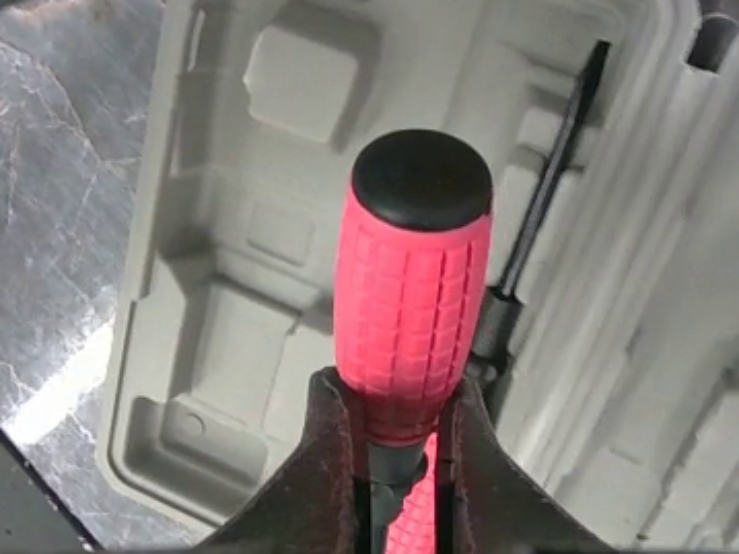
From the camera, how far is point [511, 447]?
A. 21.7 cm
B. 9.9 cm
Answer: A
Estimate depth: point [260, 25].
A. 8.6 cm
B. 14.0 cm
C. 22.7 cm
D. 5.3 cm
Answer: C
In this picture, how far from the camera is point [7, 524]?
A. 34.0 cm
B. 51.1 cm
Answer: A
